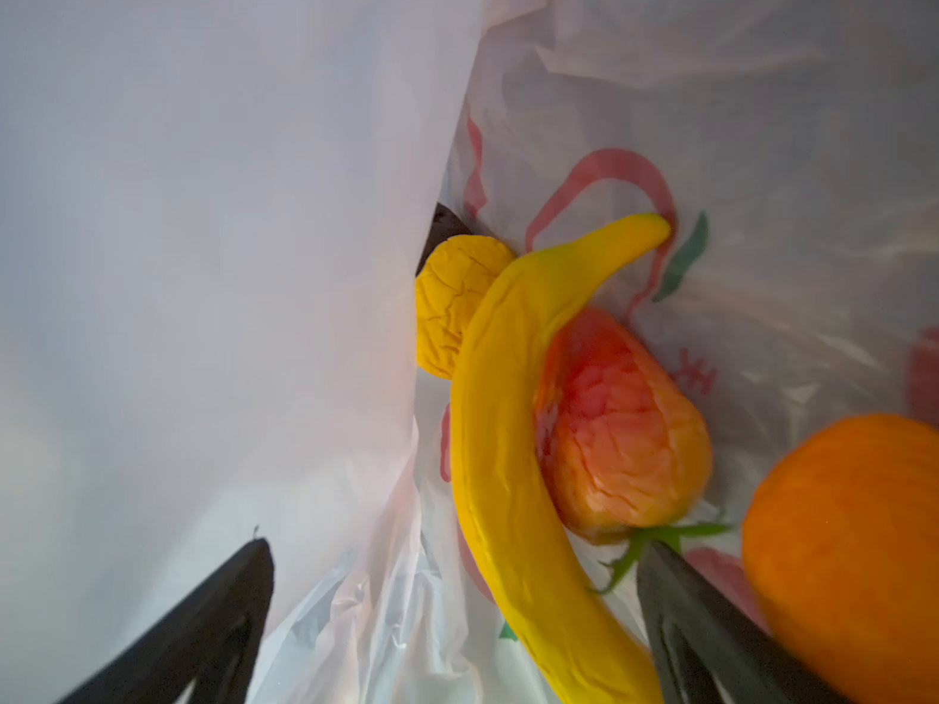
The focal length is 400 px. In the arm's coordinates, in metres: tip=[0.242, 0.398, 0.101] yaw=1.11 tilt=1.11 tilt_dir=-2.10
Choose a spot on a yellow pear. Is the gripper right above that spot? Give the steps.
Yellow pear: at (452, 299)
Going straight down, the gripper lands at: (556, 520)
Error right in the image ≈ -0.082 m
Error up in the image ≈ 0.032 m
Image right, in the arm's axes = (cos(yaw), sin(yaw)) = (cos(1.11), sin(1.11)) = (0.445, 0.896)
Image up, in the arm's axes = (-sin(yaw), cos(yaw)) = (-0.896, 0.445)
Move = error right · image right + error up · image up = -0.082 · (0.445, 0.896) + 0.032 · (-0.896, 0.445) = (-0.065, -0.059) m
Target = tip + move = (0.242, 0.398) + (-0.065, -0.059) = (0.177, 0.339) m
Distance to move = √((-0.065)² + (-0.059)²) = 0.088 m
Lined up (within 0.02 m)? 0.088 ≥ 0.02, so no
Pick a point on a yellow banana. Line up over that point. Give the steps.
Yellow banana: at (508, 423)
Going straight down, the gripper lands at: (556, 520)
Error right in the image ≈ -0.017 m
Error up in the image ≈ 0.019 m
Image right, in the arm's axes = (cos(yaw), sin(yaw)) = (cos(1.11), sin(1.11)) = (0.445, 0.896)
Image up, in the arm's axes = (-sin(yaw), cos(yaw)) = (-0.896, 0.445)
Move = error right · image right + error up · image up = -0.017 · (0.445, 0.896) + 0.019 · (-0.896, 0.445) = (-0.025, -0.007) m
Target = tip + move = (0.242, 0.398) + (-0.025, -0.007) = (0.217, 0.391) m
Distance to move = √((-0.025)² + (-0.007)²) = 0.026 m
Lined up before moving (within 0.02 m)? 0.026 ≥ 0.02, so no
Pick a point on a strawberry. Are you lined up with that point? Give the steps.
Strawberry: at (626, 423)
Going straight down, the gripper lands at: (556, 520)
Error right in the image ≈ -0.001 m
Error up in the image ≈ 0.021 m
Image right, in the arm's axes = (cos(yaw), sin(yaw)) = (cos(1.11), sin(1.11)) = (0.445, 0.896)
Image up, in the arm's axes = (-sin(yaw), cos(yaw)) = (-0.896, 0.445)
Move = error right · image right + error up · image up = -0.001 · (0.445, 0.896) + 0.021 · (-0.896, 0.445) = (-0.019, 0.008) m
Target = tip + move = (0.242, 0.398) + (-0.019, 0.008) = (0.223, 0.406) m
Distance to move = √((-0.019)² + 0.008²) = 0.021 m
Lined up (within 0.02 m)? 0.021 ≥ 0.02, so no
